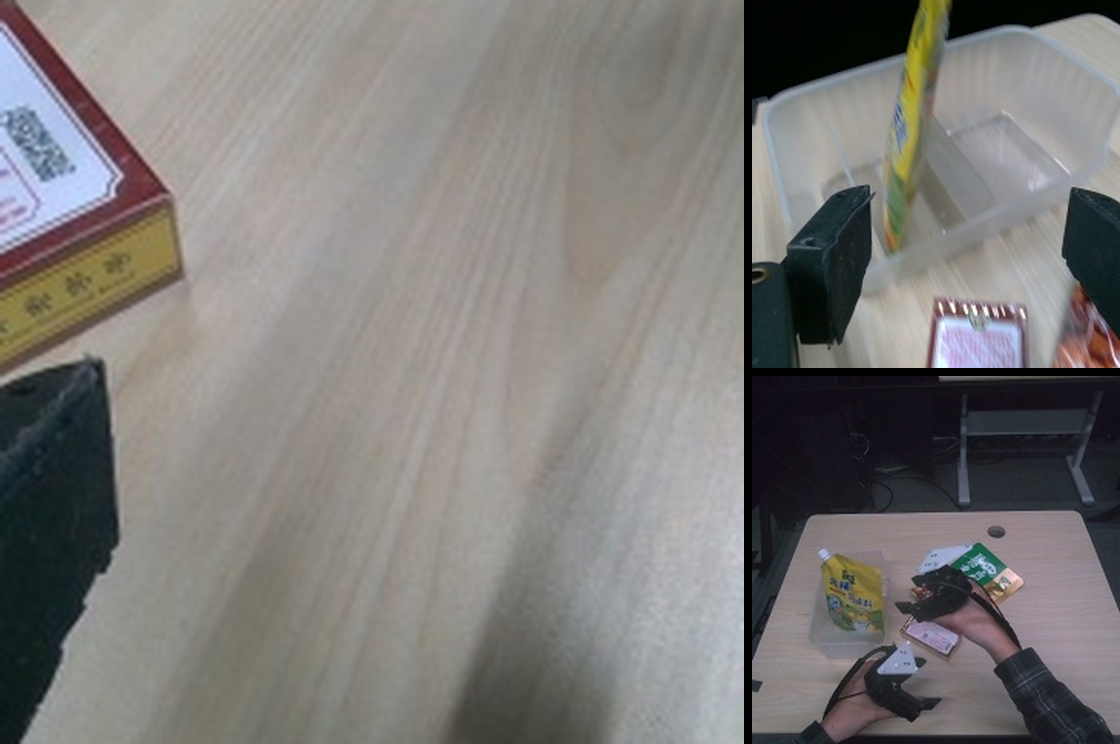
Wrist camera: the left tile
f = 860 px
How much distance separates the camera from pixel (38, 144)?
[1] 25.9 inches
[2] 5.5 inches
[3] 11.9 inches
2
How much distance separates the camera from pixel (303, 381)?
[1] 5.8 inches
[2] 2.0 inches
[3] 9.9 inches
[4] 3.4 inches
1
How much distance separates the camera from pixel (722, 171)?
[1] 7.0 inches
[2] 2.1 inches
[3] 3.9 inches
[4] 1.2 inches
1
How much distance separates the camera from pixel (417, 417)?
[1] 5.8 inches
[2] 9.3 inches
[3] 15.0 inches
[4] 24.3 inches
1
How much distance separates the camera from pixel (266, 306)?
[1] 11.2 inches
[2] 3.3 inches
[3] 6.1 inches
[4] 20.7 inches
3
